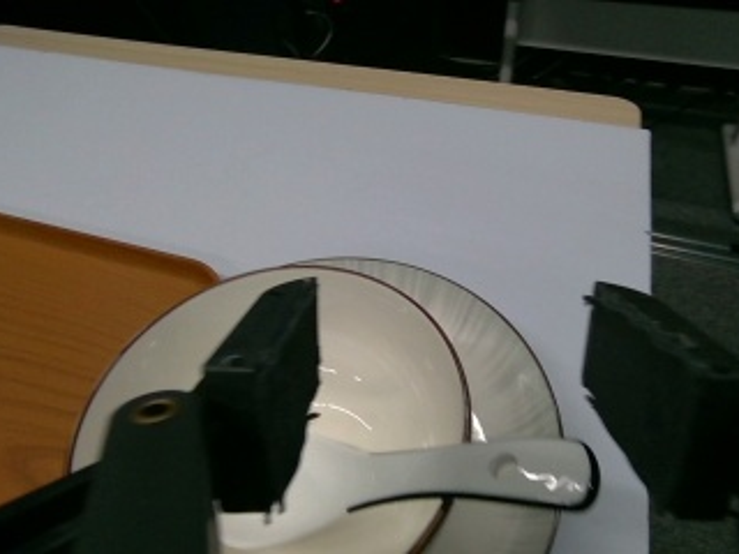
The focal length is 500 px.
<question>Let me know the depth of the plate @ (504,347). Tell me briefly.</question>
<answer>The plate @ (504,347) appears at a camera distance of 22.0 centimeters.</answer>
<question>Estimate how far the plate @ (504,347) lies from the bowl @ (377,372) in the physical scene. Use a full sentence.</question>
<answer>Between the bowl @ (377,372) and the plate @ (504,347), the distance is 6.4 centimeters.</answer>
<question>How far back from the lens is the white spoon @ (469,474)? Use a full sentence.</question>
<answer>Looking through the camera, the white spoon @ (469,474) is about 12.7 centimeters away.</answer>
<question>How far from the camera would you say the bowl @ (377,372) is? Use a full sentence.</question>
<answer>The range from the camera to the bowl @ (377,372) is 19.2 centimeters.</answer>
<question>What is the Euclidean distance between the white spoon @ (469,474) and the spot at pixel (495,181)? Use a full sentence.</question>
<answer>Between the white spoon @ (469,474) and the spot at pixel (495,181), the distance is 25.5 centimeters.</answer>
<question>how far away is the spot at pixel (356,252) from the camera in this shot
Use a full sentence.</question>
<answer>The spot at pixel (356,252) is at a depth of 30.1 centimeters.</answer>
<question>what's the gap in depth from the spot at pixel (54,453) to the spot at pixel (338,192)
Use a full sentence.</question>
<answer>Behind the spot at pixel (54,453), at a greater camera distance, sits the spot at pixel (338,192), by 12.2 centimeters.</answer>
